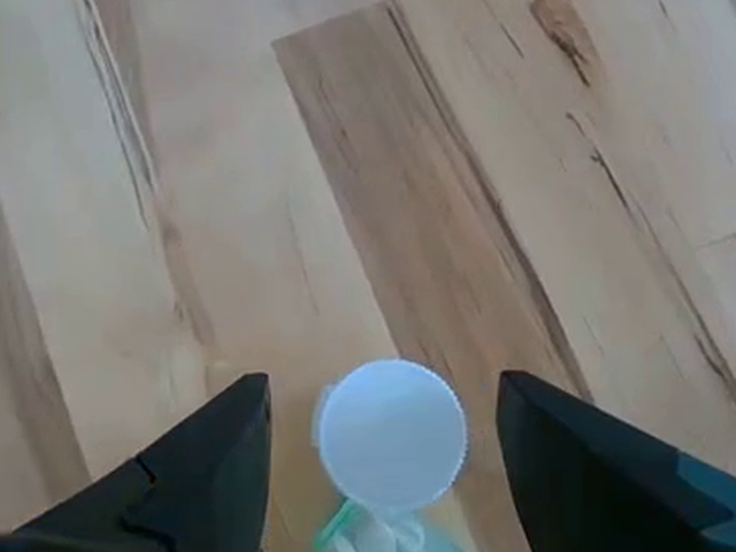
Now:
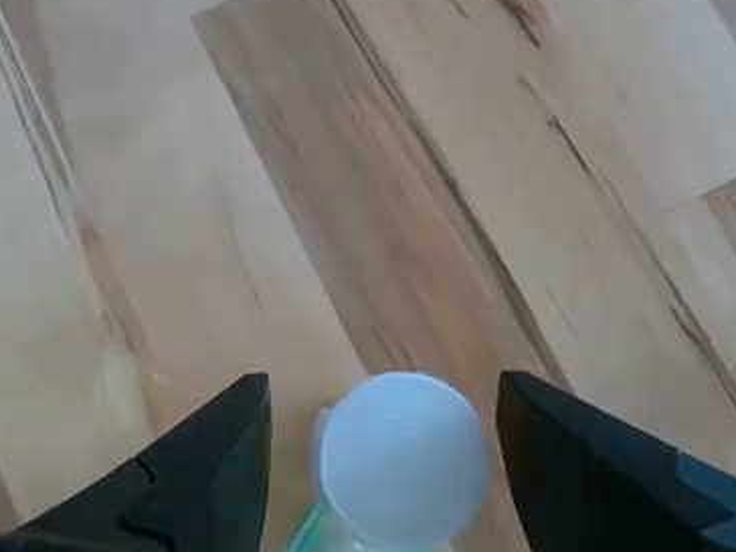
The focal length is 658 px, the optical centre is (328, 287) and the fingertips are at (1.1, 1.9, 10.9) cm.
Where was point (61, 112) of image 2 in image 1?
[151, 123]
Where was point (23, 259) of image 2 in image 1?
[109, 252]
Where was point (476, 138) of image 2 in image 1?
[523, 167]
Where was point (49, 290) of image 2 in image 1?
[129, 281]
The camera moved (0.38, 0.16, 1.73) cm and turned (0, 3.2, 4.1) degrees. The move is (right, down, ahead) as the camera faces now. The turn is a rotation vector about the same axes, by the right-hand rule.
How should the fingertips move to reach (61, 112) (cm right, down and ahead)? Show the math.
Match in image 1: (151, 123)
Lens distortion: small
With the camera's turn undone = (151, 123) rotated by (0, -3.2, -4.1) degrees = (99, 135)
Parallax in x = 99 − 61 = 38 px
Pixels from centre = 99 − 328 = -229 px
Depth = (focal length × move right − pixels from centre × move ahead) / parallax = (658 × 0.38 − (-229) × 1.73) / 38 = (250.04 − (-396.17)) / 38 = 646.21 / 38 = 17.0 cm
Right of the camera = (x − centre x) × depth / focal length = (61 − 328) × 17.0 / 658 = -6.9 cm
Down from the camera = (y − centre y) × depth / focal length = (112 − 287) × 17.0 / 658 = -4.5 cm
Offset = (right, down, depth) − fingertips = (-6.9, -4.5, 17.0) − (1.1, 1.9, 10.9) = (-8.0, -6.4, 6.1) cm
Would closing now pinch that exact spot? no
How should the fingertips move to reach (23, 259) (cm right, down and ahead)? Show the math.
Match in image 1: (109, 252)
Lens distortion: small
With the camera's turn undone = (109, 252) rotated by (0, -3.2, -4.1) degrees = (65, 269)
Parallax in x = 65 − 23 = 42 px
Pixels from centre = 65 − 328 = -263 px
Depth = (focal length × move right − pixels from centre × move ahead) / parallax = (658 × 0.38 − (-263) × 1.73) / 42 = (250.04 − (-454.99)) / 42 = 705.03 / 42 = 16.8 cm
Right of the camera = (x − centre x) × depth / focal length = (23 − 328) × 16.8 / 658 = -7.8 cm
Down from the camera = (y − centre y) × depth / focal length = (259 − 287) × 16.8 / 658 = -0.7 cm
Offset = (right, down, depth) − fingertips = (-7.8, -0.7, 16.8) − (1.1, 1.9, 10.9) = (-8.9, -2.6, 5.9) cm
Would closing now pinch that exact spot? no
